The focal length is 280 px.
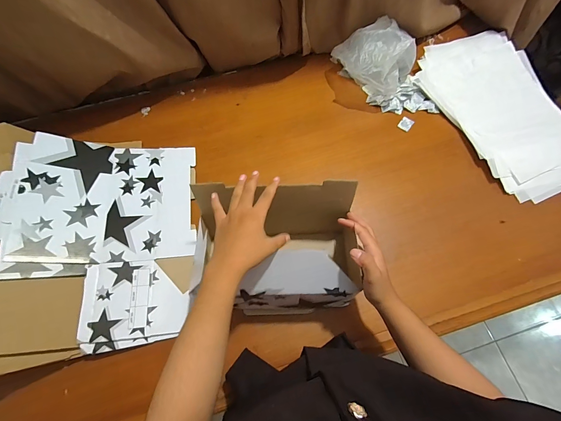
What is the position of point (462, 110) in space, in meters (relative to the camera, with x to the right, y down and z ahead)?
(0.470, -0.259, 0.737)

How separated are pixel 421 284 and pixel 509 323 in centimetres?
97.1

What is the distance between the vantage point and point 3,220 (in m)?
0.49

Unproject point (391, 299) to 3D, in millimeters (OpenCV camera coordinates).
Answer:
(156, 126, 400)

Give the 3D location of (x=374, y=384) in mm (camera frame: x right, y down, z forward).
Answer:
(84, 156, 255)

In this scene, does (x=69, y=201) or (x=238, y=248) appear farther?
(x=69, y=201)

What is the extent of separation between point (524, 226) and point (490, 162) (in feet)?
0.48

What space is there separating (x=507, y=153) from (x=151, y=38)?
32.29 inches

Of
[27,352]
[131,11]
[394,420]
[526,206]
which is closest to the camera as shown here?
[394,420]

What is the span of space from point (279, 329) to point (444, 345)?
27.3 cm

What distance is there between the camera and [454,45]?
2.436 feet

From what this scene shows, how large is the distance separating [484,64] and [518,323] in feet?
3.50

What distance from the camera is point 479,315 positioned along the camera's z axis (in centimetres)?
54.5

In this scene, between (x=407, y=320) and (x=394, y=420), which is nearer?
(x=394, y=420)

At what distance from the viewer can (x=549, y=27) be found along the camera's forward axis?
1.35 m

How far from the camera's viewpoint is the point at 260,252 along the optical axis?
1.238 ft

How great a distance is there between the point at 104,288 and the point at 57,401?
0.21 meters

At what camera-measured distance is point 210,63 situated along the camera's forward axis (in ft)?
2.39

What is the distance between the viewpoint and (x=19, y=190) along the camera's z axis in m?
0.52

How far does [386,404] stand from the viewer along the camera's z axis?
238mm

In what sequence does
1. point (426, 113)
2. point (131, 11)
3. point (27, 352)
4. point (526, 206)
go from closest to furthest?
1. point (27, 352)
2. point (131, 11)
3. point (526, 206)
4. point (426, 113)

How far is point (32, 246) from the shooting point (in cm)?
50.3

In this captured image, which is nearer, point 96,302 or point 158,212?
point 96,302
